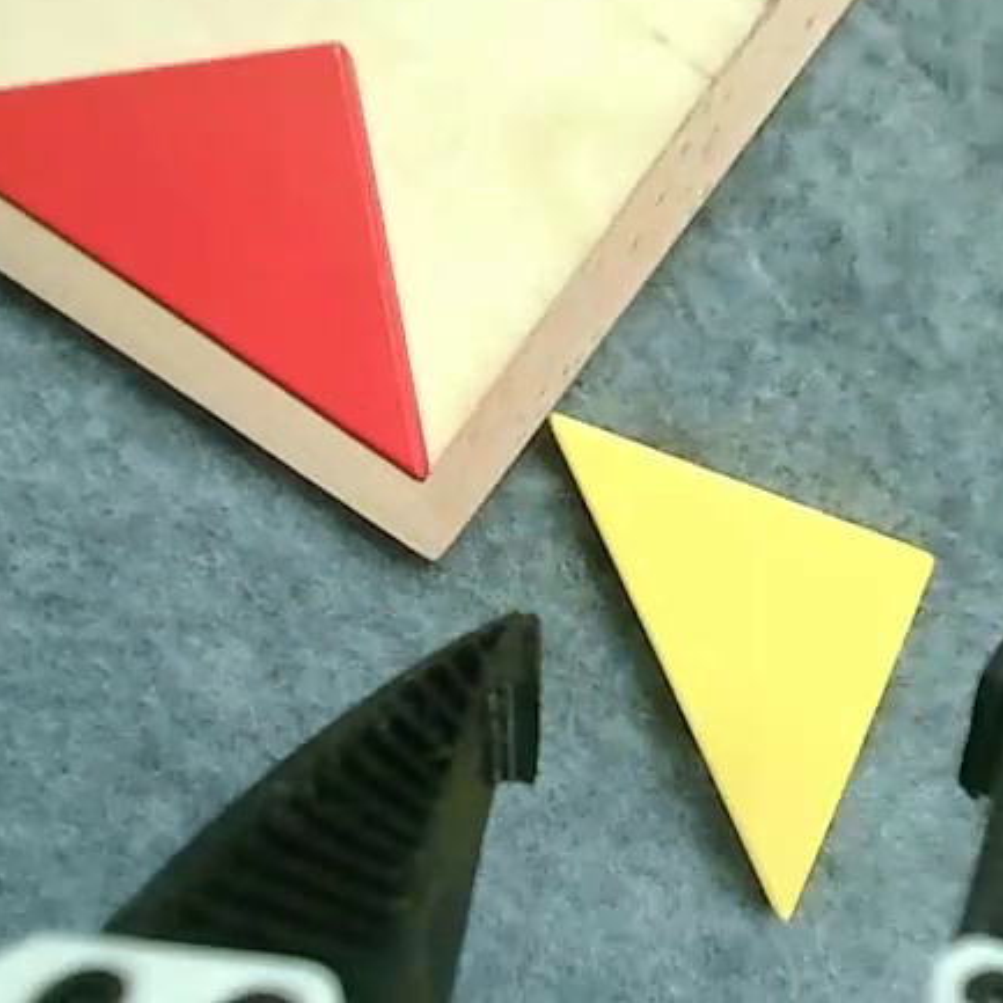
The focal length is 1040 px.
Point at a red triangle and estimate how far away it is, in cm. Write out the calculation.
Position in the image: (214, 181)
Edges: (153, 297), (324, 46)
Span in the image = sqrt((324 - 153)^2 + (297 - 46)^2) = 304 px
Real span ≈ 4.6 cm
Distance = focal length * real span / span in the image = 1040 * 4.6 / 304 = 15.7 cm
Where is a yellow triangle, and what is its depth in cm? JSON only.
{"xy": [774, 608], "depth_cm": 16.9}
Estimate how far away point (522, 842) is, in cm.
17.8
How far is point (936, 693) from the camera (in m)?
0.18
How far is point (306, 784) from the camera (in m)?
0.09
